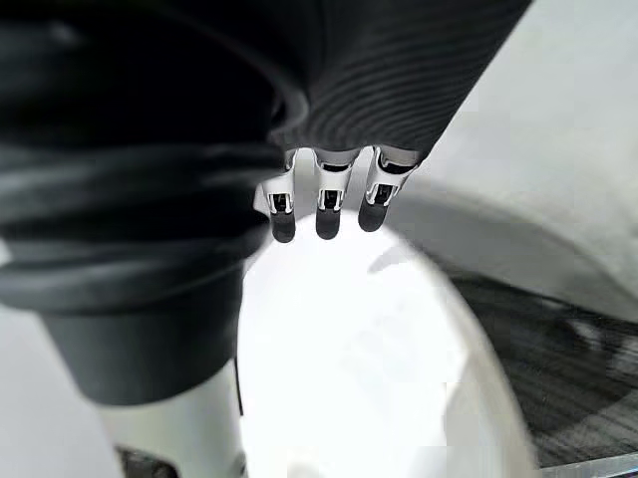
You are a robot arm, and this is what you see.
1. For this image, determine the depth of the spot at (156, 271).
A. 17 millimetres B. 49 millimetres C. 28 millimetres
B
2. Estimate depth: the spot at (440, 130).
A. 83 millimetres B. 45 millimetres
A
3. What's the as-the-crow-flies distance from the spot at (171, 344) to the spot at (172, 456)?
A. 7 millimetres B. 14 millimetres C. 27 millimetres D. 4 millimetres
C
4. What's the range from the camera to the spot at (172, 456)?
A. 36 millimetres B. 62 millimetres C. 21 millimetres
B
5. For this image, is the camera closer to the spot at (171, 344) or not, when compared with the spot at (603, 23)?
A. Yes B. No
A
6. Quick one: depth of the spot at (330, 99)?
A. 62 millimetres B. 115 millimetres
A
